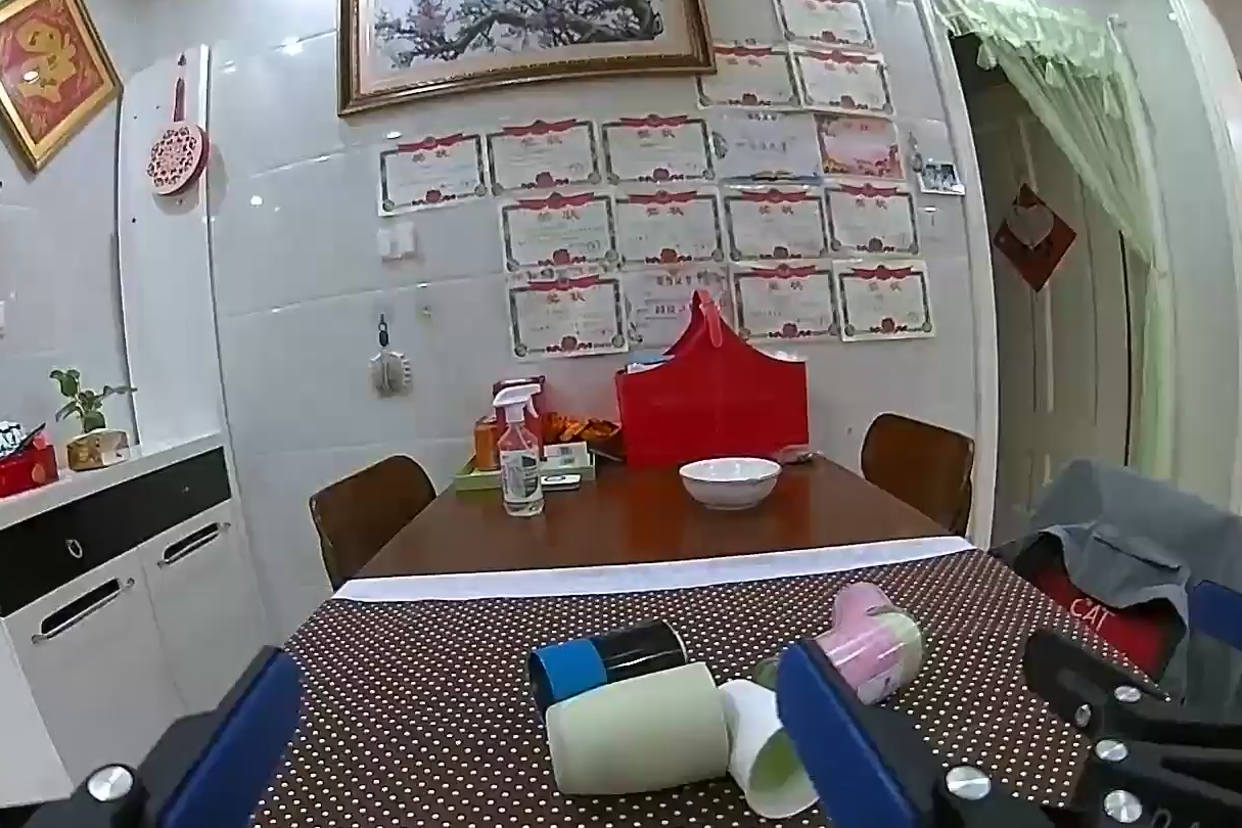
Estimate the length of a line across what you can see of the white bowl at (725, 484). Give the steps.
Real size ≈ 14.9 cm
Edges: (683, 483), (776, 483)
Size in the image = 776 - 683 = 93 px
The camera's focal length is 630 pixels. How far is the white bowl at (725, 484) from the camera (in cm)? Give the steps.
Depth = focal length · real size / size in the image = 630 · 14.9 / 93 = 100.9 cm
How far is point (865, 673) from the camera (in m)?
0.38
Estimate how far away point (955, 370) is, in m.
1.40
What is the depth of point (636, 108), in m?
1.35
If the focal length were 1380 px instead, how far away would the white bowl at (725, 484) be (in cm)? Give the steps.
Depth = focal length · real size / size in the image = 1380 · 14.9 / 93 = 221.1 cm
